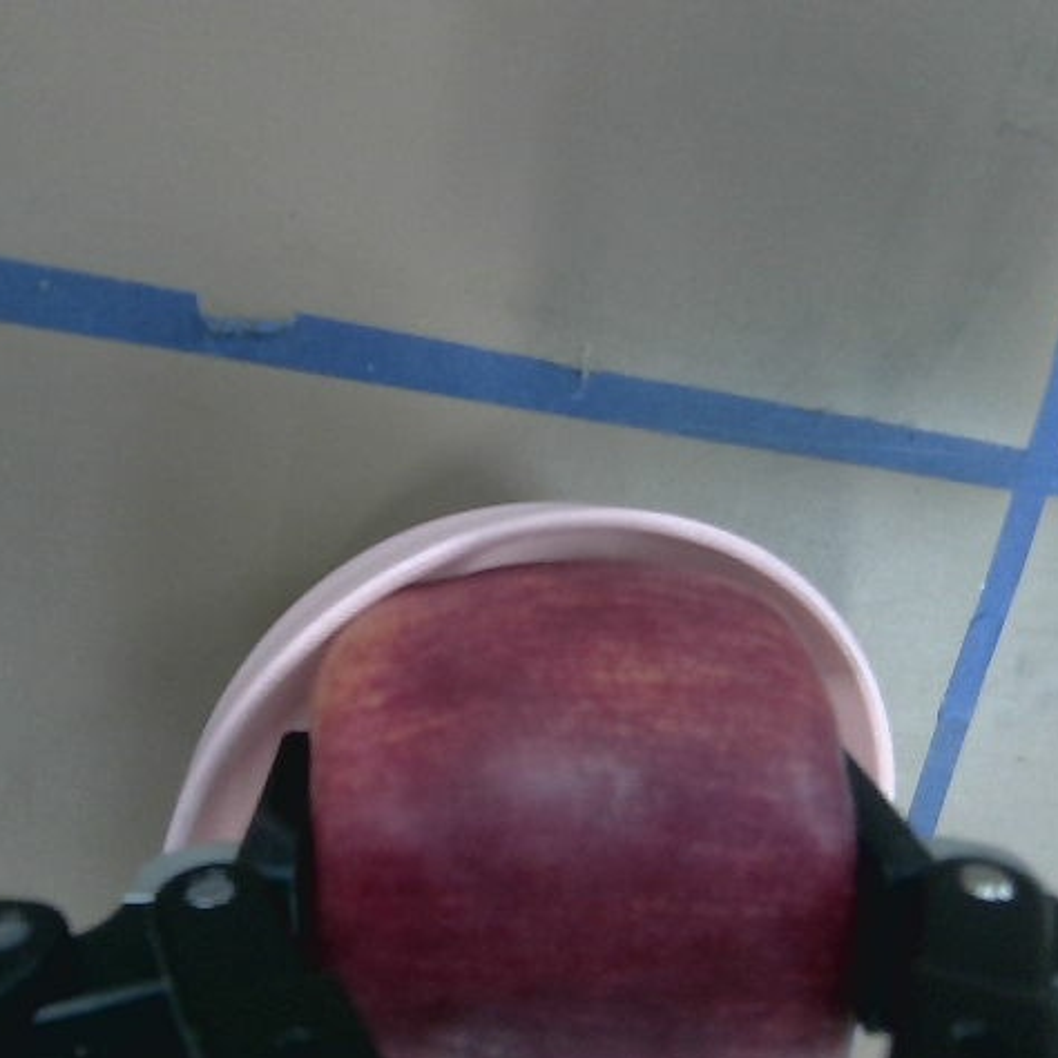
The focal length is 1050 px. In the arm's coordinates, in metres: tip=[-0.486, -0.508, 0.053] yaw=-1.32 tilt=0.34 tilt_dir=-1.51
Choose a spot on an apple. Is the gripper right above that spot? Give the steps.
Apple: at (581, 797)
Spot straight below the gripper: (557, 784)
Error right in the picture: about -0.010 m, ignoring height (the point only appears right of the landing spot because of the viewpoint)
Error up in the picture: about 0.017 m
Picture right, in the arm's axes = (cos(yaw), sin(yaw)) = (cos(-1.32), sin(-1.32)) = (0.248, -0.969)
Picture up, in the arm's axes = (-sin(yaw), cos(yaw)) = (0.969, 0.248)
Move = error right * picture right + error up * picture up = -0.010 * (0.248, -0.969) + 0.017 * (0.969, 0.248) = (0.014, 0.014) m
New position = tip + move = (-0.486, -0.508) + (0.014, 0.014) = (-0.472, -0.494) m
Distance to move = sqrt(0.014^2 + 0.014^2) = 0.01980 m
Lined up (within 0.02 m)? 0.01980 < 0.02, so yes
